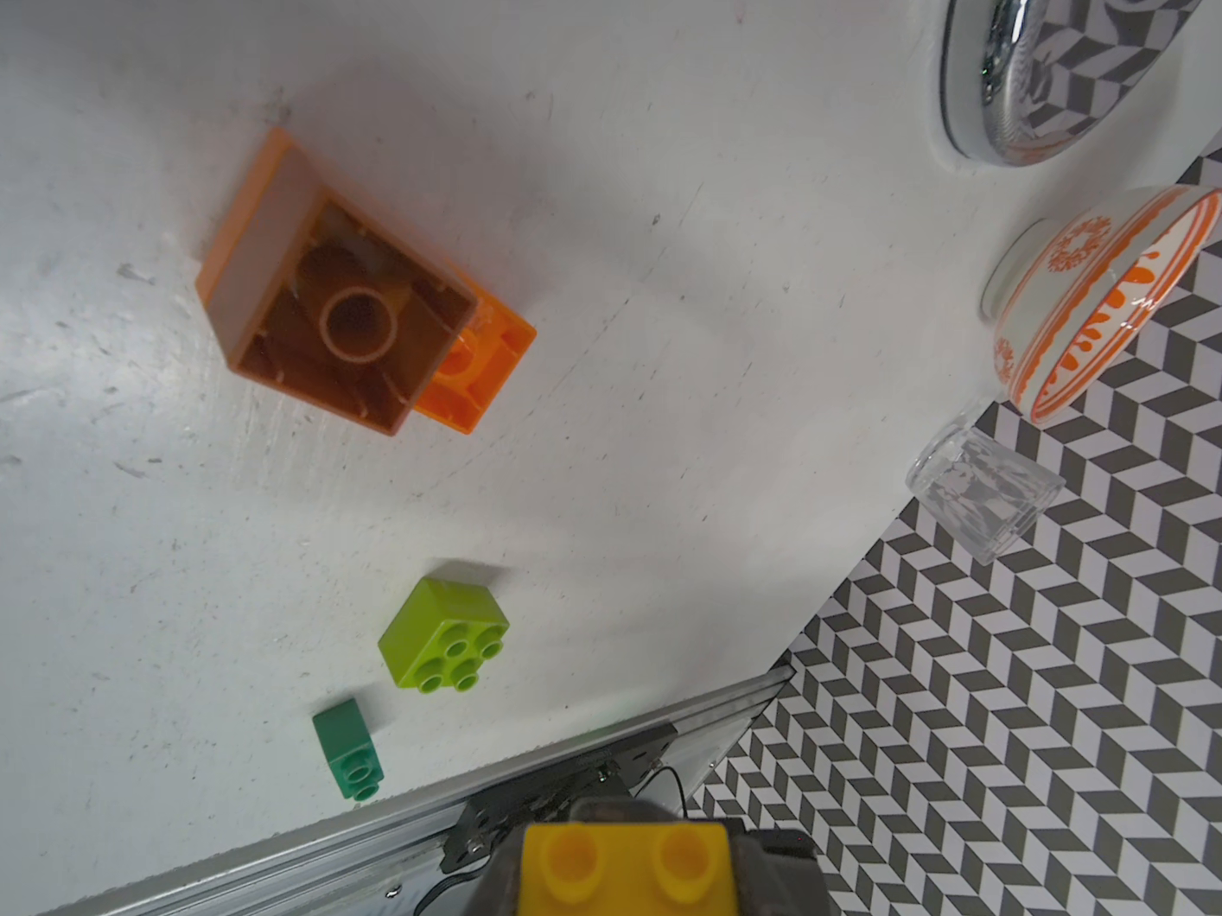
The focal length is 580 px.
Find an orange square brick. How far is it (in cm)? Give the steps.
Pixel: (475, 370)
Opposite edges: (447, 425), (503, 303)
Size in the image = √((503 − 447)² + (425 − 303)²) = 134 px
Actual size ≈ 3.4 cm
Distance = focal length × actual size / size in the image = 580 × 3.4 / 134 = 14.7 cm
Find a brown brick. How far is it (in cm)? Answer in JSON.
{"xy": [346, 301], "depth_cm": 10.6}
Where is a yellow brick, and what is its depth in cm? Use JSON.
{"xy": [622, 906], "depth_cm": 7.8}
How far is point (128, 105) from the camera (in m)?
0.093
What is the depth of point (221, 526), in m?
0.148
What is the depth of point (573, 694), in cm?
35.6
